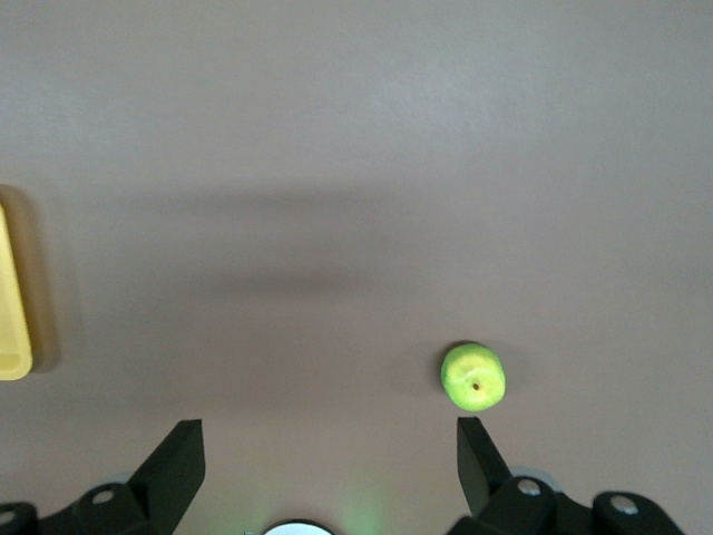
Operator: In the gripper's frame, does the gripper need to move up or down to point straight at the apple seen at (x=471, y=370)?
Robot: down
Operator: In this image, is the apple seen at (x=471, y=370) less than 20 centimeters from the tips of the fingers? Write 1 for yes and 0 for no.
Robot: 0
